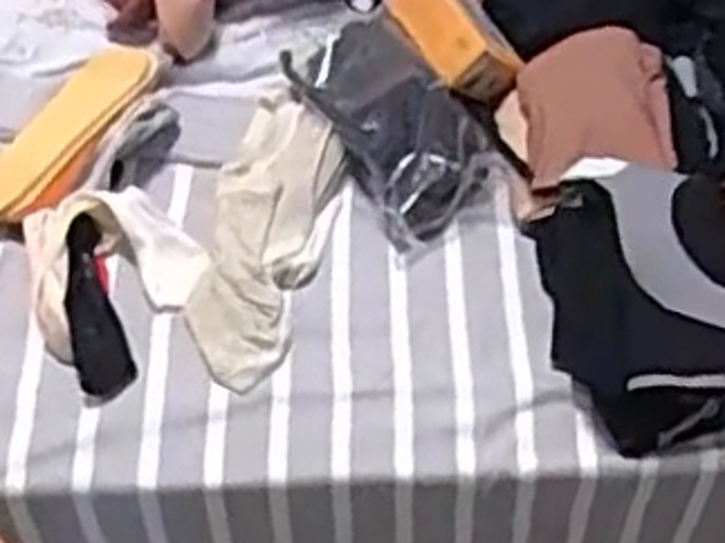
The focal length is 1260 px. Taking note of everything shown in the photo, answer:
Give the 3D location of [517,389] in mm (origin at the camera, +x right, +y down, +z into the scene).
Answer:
(114, 87, 923)

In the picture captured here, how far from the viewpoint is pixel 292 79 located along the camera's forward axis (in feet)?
3.574

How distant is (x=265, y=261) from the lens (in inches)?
37.77

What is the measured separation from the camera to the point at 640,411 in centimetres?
90.1

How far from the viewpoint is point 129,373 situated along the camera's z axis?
3.031 ft

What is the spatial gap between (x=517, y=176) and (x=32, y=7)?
48.0cm

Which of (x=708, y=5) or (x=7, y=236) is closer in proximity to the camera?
(x=7, y=236)

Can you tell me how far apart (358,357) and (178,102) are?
298mm

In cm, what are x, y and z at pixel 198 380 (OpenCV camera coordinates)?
(-11.8, 7.9, 91.6)

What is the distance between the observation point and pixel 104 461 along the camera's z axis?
0.888m

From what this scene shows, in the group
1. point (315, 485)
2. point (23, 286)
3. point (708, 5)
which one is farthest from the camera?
point (708, 5)

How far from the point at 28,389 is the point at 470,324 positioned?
0.331m

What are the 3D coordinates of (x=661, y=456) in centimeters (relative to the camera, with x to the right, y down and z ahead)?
(21.4, 13.3, 88.7)

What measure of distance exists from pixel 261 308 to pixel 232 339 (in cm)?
3.2

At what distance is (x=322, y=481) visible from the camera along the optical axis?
0.875 meters

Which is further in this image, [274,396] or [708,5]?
[708,5]

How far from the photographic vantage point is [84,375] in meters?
0.910

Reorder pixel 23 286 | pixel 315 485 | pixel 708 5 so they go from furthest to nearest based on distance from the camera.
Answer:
pixel 708 5
pixel 23 286
pixel 315 485

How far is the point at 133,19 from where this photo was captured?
1.146 m

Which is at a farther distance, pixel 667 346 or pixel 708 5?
pixel 708 5

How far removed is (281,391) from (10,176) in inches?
11.61

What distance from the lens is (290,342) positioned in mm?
935

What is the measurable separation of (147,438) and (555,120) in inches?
17.73
